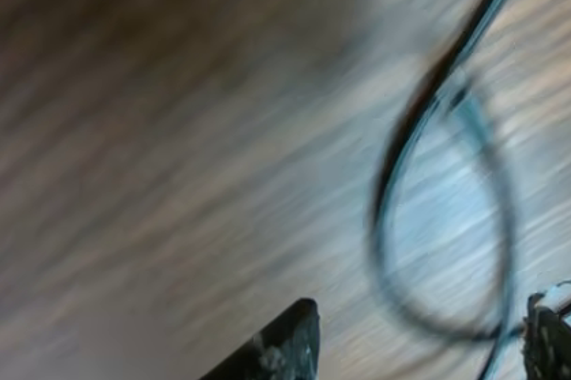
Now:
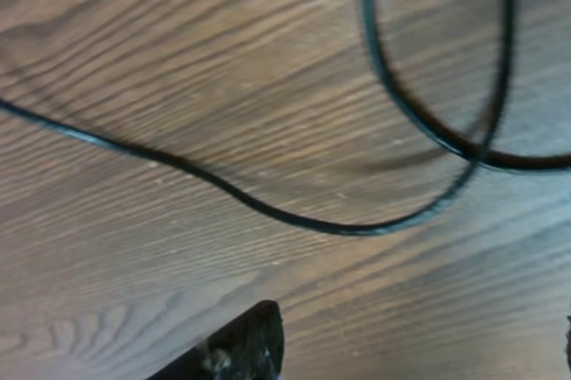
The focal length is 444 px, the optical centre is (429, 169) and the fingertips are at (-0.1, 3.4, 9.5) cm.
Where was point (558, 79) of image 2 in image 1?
[551, 259]
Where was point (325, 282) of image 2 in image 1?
out of view
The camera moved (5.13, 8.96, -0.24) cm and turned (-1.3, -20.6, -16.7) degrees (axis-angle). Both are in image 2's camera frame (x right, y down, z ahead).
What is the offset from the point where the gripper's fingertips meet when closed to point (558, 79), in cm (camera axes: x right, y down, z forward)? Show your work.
In image 1: (551, 259)
Lens distortion: small
Corrected for the turn = (551, 259) rotated by (1.3, 20.6, 16.7) degrees = (709, 326)
Disparity in y = 326 - 79 = 247 px
Pixels from centre = 326 - 169 = 157 px
Depth = (focal length · move down - pixels from centre · move ahead) / disparity = (444 · 8.96 - 157 · (-0.24)) / 247 = (3978.24 - (-37.68)) / 247 = 4015.92 / 247 = 16.3 cm
Right of the camera = (x - centre x) · depth / focal length = (558 - 429) · 16.3 / 444 = 4.7 cm
Down from the camera = (y - centre y) · depth / focal length = (79 - 169) · 16.3 / 444 = -3.3 cm
From the fingertips = (right, down, depth) - fingertips = (4.7, -3.3, 16.3) - (-0.1, 3.4, 9.5) = (4.8, -6.7, 6.8) cm
Is that point where the fingertips would close? no
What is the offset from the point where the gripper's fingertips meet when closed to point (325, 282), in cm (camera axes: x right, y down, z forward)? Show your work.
In image 1: out of view, so can't triangulate
Depth ≈ 24.6 cm
Right of the camera = (x - centre x) · depth / focal length = (325 - 429) · 24.6 / 444 = -5.8 cm
Down from the camera = (y - centre y) · depth / focal length = (282 - 169) · 24.6 / 444 = 6.3 cm
From the fingertips = (right, down, depth) - fingertips = (-5.8, 6.3, 24.6) - (-0.1, 3.4, 9.5) = (-5.7, 2.9, 15.1) cm
Is that point where the fingertips would close? no
